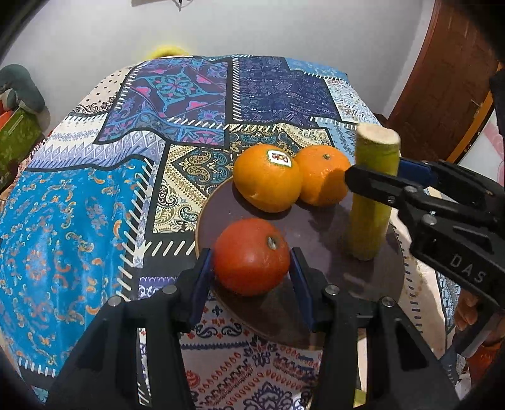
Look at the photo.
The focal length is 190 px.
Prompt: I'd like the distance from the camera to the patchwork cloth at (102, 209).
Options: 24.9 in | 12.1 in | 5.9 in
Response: 5.9 in

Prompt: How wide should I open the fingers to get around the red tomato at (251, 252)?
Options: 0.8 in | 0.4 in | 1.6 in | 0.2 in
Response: 1.6 in

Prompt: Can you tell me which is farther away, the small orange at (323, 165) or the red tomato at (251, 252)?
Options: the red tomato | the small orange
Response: the small orange

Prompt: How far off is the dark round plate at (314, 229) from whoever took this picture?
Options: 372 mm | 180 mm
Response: 180 mm

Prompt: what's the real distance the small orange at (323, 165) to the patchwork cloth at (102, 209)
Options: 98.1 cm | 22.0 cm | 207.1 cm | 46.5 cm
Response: 22.0 cm

